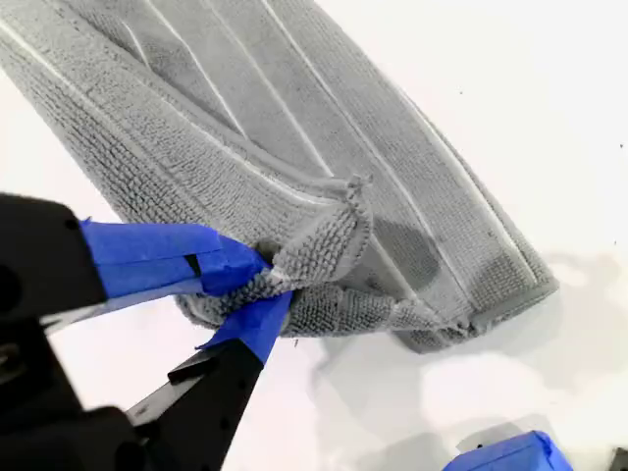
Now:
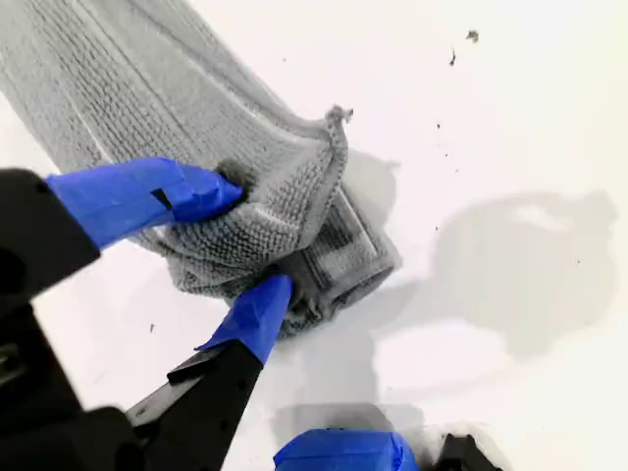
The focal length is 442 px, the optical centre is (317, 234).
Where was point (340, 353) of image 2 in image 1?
[503, 369]
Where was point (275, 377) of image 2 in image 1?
[428, 393]
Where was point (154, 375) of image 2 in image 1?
[297, 391]
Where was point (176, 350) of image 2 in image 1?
[322, 367]
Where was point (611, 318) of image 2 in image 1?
out of view
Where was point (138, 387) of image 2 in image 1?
[278, 403]
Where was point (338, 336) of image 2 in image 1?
[500, 352]
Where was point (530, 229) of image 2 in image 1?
out of view
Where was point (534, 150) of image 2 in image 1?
out of view
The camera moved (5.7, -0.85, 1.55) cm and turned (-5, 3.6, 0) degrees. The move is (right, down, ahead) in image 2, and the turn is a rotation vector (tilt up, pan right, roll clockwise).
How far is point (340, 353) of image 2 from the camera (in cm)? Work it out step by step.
Match in image 1: (503, 369)
Lens distortion: small
Corrected for the turn = (503, 369) rotated by (5, -3.6, 0) degrees = (467, 325)
Shift in x = 467 − 340 = 127 px
Pixels from centre = 467 − 317 = 150 px
Depth = (focal length × move right − pixels from centre × move ahead) ÷ shift = (442 × 5.7 − 150 × 1.55) ÷ 127 = (2519.4 − 232.5) ÷ 127 = 2286.9 ÷ 127 = 18.0 cm
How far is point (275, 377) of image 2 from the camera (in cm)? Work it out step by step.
Match in image 1: (428, 393)
Lens distortion: small
Corrected for the turn = (428, 393) rotated by (5, -3.6, 0) degrees = (396, 349)
Shift in x = 396 − 275 = 121 px
Pixels from centre = 396 − 317 = 79 px
Depth = (focal length × move right − pixels from centre × move ahead) ÷ shift = (442 × 5.7 − 79 × 1.55) ÷ 121 = (2519.4 − 122.45) ÷ 121 = 2396.95 ÷ 121 = 19.8 cm
